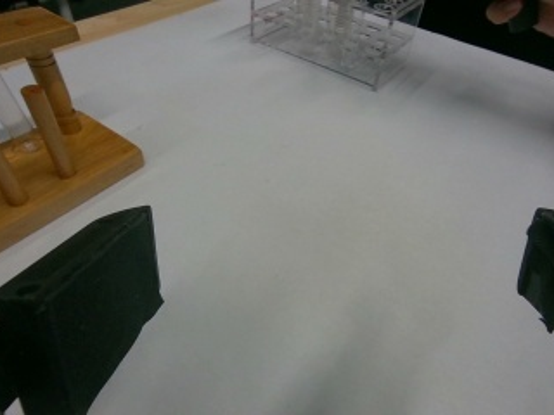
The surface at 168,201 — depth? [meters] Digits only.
0.244
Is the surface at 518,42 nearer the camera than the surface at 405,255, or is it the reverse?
surface at 405,255
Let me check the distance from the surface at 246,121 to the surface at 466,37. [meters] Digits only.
0.380
